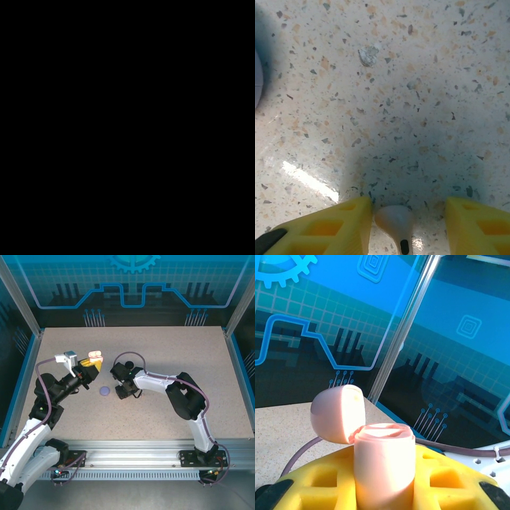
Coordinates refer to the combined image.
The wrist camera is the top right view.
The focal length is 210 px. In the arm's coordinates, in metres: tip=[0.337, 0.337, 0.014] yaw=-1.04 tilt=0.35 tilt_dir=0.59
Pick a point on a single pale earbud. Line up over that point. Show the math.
Single pale earbud: at (394, 219)
Going straight down, the gripper lands at: (408, 206)
Offset right in the image ≈ -0.006 m
Offset up in the image ≈ -0.001 m
Image right, in the arm's axes = (cos(yaw), sin(yaw)) = (cos(-1.04), sin(-1.04)) = (0.506, -0.862)
Image up, in the arm's axes = (-sin(yaw), cos(yaw)) = (0.862, 0.506)
Move = offset right * image right + offset up * image up = -0.006 * (0.506, -0.862) + (-0.001) * (0.862, 0.506) = (-0.004, 0.005) m
New position = tip + move = (0.337, 0.337) + (-0.004, 0.005) = (0.333, 0.342) m
Distance to move = sqrt((-0.004)^2 + 0.005^2) = 0.006 m
Lined up to begin with (within 0.02 m)? 0.006 < 0.02, so yes
